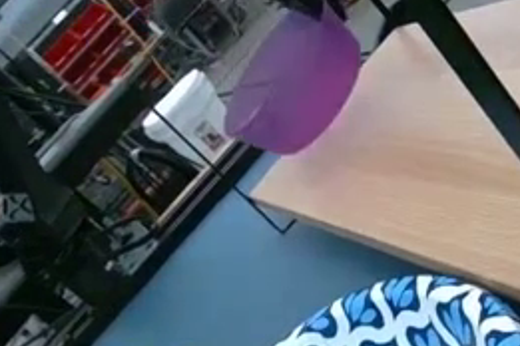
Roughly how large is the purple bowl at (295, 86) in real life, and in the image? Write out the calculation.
Physical span ≈ 10.9 cm
Opposite edges: (259, 147), (336, 19)
Span in the image = √((336 − 259)² + (147 − 19)²) = 149 px
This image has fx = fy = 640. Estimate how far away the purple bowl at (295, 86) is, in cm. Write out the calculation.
Distance = focal length × physical span / span in the image = 640 × 10.9 / 149 = 46.8 cm
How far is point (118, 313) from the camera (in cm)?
75.9
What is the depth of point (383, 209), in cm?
37.5
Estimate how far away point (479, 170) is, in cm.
33.0
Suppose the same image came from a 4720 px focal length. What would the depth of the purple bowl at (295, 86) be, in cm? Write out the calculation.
Distance = focal length × physical span / span in the image = 4720 × 10.9 / 149 = 345.3 cm
